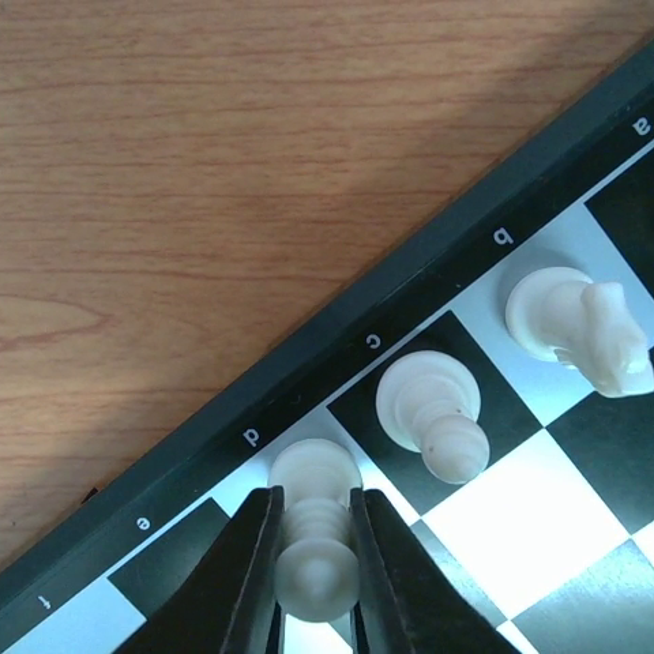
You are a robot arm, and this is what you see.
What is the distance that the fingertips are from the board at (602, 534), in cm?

6.3

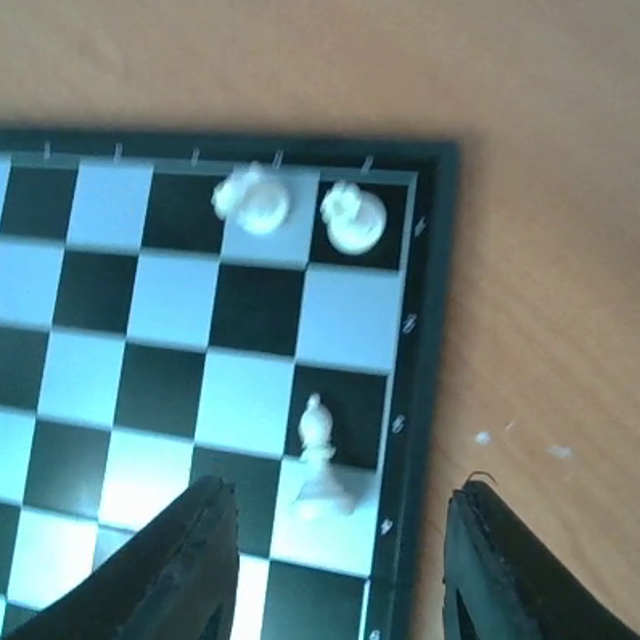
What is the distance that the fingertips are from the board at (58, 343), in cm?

17.0

